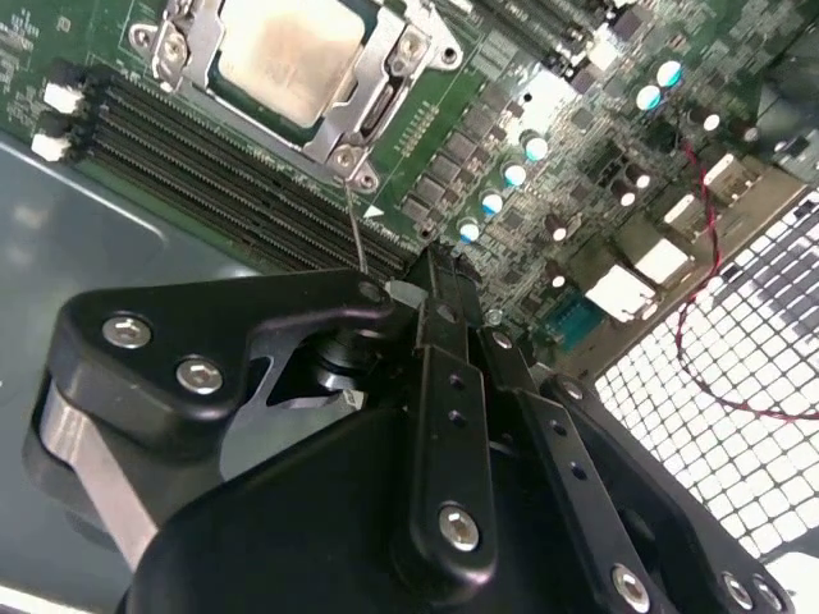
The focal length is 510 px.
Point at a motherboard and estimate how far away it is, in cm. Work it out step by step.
Pixel: (535, 137)
Endpoints: (95, 179), (759, 179)
Size in pixels = 759 - 95 = 664 px
True size ≈ 25.5 cm
Distance from the camera = focal length · true size / size in pixels = 510 · 25.5 / 664 = 19.6 cm
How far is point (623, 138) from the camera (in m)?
0.190
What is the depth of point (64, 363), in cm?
6.6
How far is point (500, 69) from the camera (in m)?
0.180
